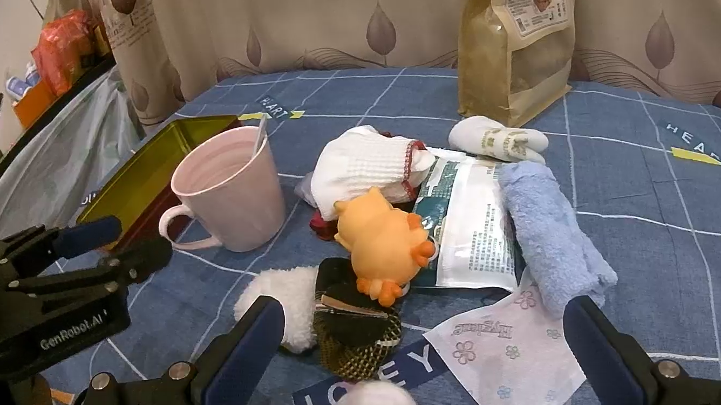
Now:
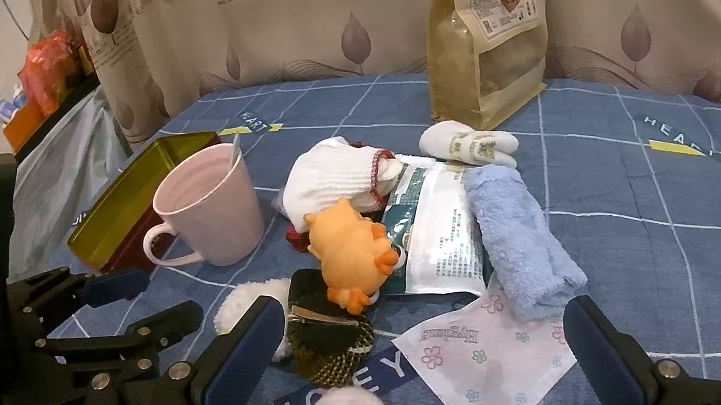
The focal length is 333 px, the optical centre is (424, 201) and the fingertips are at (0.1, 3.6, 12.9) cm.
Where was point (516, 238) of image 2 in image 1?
[553, 234]
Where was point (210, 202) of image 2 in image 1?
[234, 184]
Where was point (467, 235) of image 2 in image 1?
[500, 230]
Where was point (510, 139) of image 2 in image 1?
[541, 138]
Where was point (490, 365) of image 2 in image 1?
[522, 361]
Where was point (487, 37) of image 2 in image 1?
[520, 35]
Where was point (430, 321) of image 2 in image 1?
[462, 315]
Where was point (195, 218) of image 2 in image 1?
[217, 200]
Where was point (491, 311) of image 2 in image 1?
[524, 307]
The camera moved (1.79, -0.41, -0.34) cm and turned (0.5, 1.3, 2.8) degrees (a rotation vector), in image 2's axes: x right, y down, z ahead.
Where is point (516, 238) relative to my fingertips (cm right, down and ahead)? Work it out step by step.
In image 1: (553, 234)
Lens distortion: too large to triangulate
Estimated depth ≈ 18.6 cm
Right of the camera ≈ 5.3 cm
Down from the camera ≈ 2.2 cm
From the fingertips = (right, down, depth) − fingertips = (5.3, 2.2, 18.6) − (0.1, 3.6, 12.9) = (5.2, -1.4, 5.7) cm
Between the fingers? no
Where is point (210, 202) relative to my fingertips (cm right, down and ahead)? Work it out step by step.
In image 1: (234, 184)
Lens distortion: too large to triangulate
Estimated depth ≈ 21.7 cm
Right of the camera ≈ -16.4 cm
Down from the camera ≈ 0.1 cm
From the fingertips = (right, down, depth) − fingertips = (-16.4, 0.1, 21.7) − (0.1, 3.6, 12.9) = (-16.5, -3.5, 8.8) cm
Between the fingers? no
